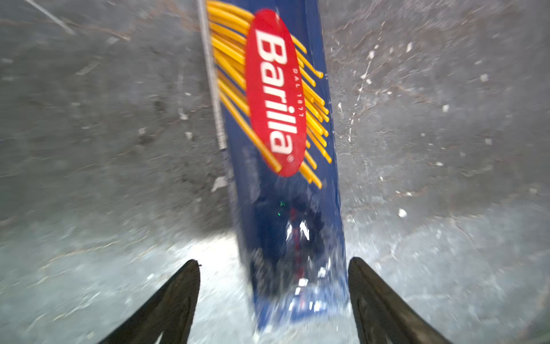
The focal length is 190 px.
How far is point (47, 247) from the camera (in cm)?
12.5
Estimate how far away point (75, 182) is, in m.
0.126
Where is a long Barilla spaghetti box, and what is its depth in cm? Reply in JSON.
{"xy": [262, 37], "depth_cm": 10.4}
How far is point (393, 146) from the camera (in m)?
0.168
